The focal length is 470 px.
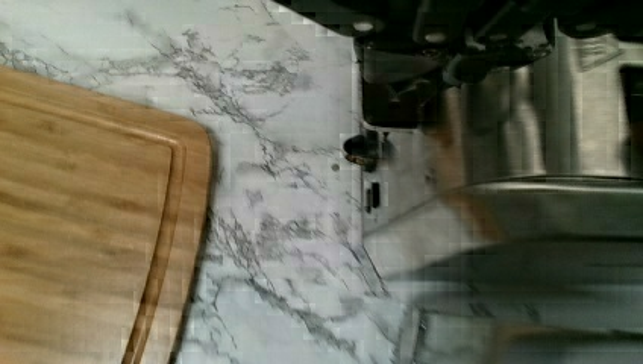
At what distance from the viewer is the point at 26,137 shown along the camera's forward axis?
303mm

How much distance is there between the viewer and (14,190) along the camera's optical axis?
293 mm

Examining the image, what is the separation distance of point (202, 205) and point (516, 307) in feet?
0.78

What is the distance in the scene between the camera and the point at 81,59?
343mm

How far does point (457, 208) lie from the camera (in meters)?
0.19

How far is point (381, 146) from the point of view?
282 mm

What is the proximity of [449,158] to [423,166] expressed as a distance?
1.8 cm

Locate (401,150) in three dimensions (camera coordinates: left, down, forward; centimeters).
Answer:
(-3.8, -1.4, 24.5)

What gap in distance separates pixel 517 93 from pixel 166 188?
224mm

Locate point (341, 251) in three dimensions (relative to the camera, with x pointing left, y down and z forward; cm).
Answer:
(-1.0, 5.3, 33.6)

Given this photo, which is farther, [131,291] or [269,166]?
[269,166]

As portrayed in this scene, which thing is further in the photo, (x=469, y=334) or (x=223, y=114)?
(x=223, y=114)

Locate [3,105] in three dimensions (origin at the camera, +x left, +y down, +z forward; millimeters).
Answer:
(213, -47, 306)

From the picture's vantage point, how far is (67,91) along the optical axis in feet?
1.03

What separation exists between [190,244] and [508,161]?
206 mm

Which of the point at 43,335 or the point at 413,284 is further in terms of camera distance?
the point at 413,284

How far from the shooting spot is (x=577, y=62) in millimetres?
184

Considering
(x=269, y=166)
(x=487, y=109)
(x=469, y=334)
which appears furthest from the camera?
(x=269, y=166)

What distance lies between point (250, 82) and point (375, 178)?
0.13 metres

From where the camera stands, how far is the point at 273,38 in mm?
373

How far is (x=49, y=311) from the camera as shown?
27.8cm

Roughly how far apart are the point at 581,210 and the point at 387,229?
10.6 centimetres

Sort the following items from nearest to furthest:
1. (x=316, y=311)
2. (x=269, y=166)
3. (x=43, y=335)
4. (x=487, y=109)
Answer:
(x=487, y=109), (x=43, y=335), (x=316, y=311), (x=269, y=166)
